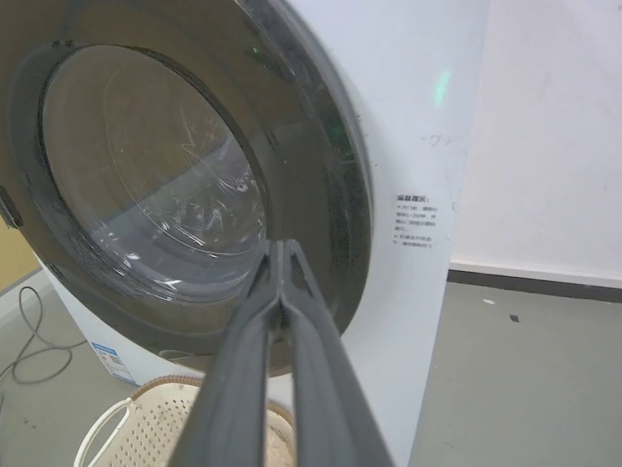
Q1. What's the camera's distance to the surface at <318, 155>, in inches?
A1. 8.8 in

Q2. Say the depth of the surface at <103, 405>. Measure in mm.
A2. 637 mm

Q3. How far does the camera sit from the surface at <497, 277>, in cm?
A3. 85.2 cm

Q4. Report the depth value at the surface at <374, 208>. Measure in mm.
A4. 273 mm

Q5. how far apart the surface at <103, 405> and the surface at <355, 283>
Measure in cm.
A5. 69.8 cm

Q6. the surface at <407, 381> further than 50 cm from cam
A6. no

